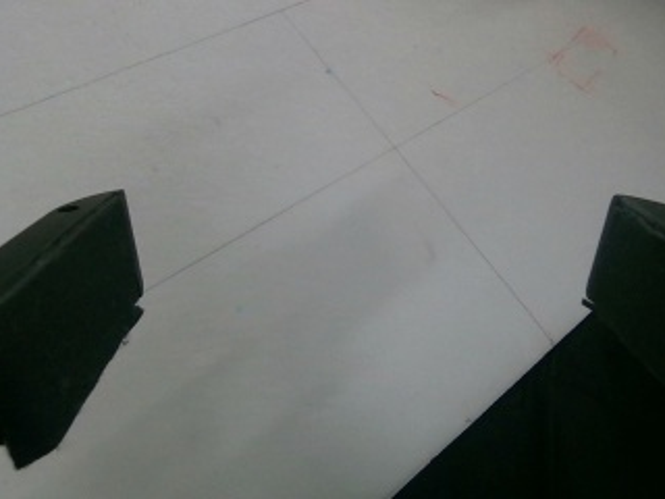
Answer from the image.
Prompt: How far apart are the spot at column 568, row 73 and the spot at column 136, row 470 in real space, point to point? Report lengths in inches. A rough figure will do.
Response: 11 inches

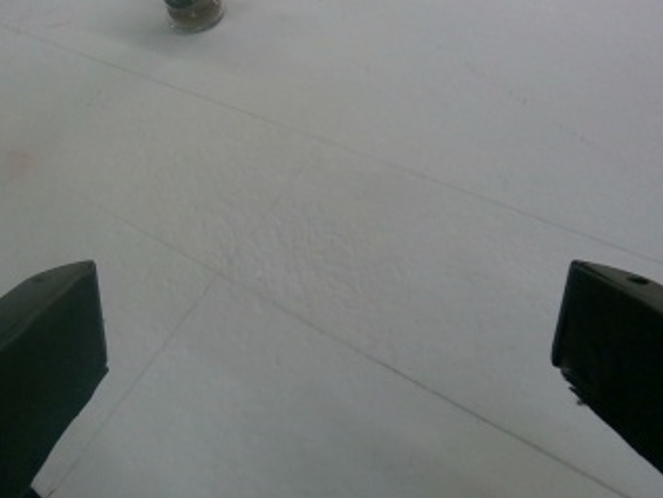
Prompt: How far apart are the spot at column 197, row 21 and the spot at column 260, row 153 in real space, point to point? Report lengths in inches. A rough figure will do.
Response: 5 inches

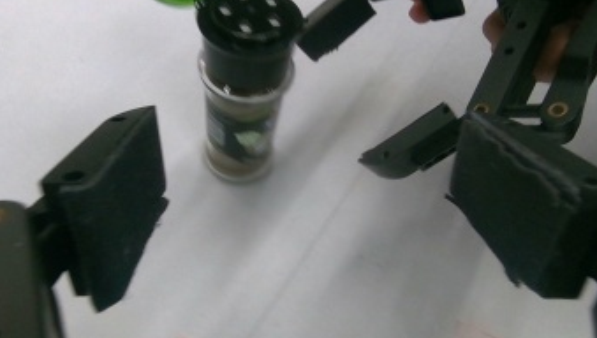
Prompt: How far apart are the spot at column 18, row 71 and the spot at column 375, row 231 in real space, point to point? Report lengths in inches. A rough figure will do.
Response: 10 inches

